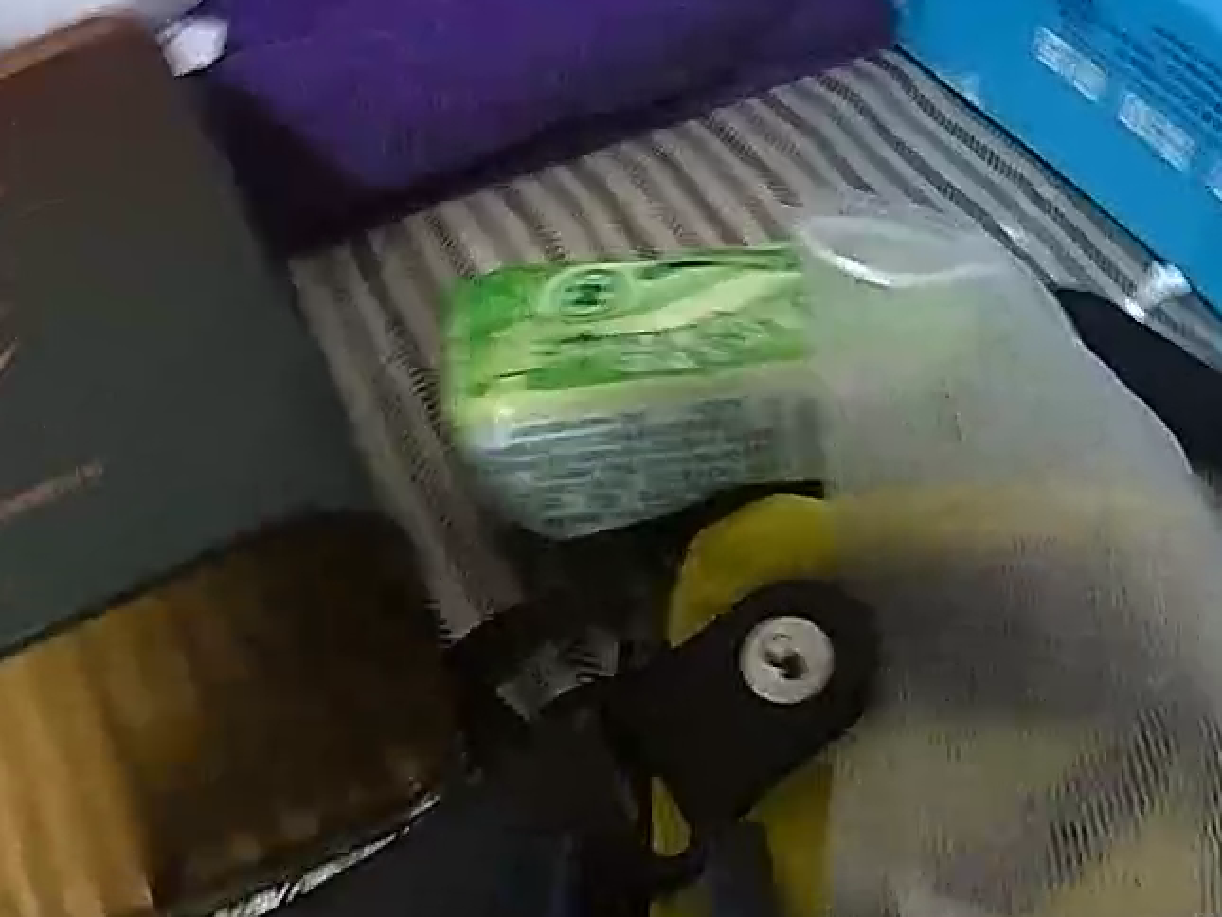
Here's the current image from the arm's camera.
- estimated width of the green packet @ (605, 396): 4.4 cm
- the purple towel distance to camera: 19.3 cm
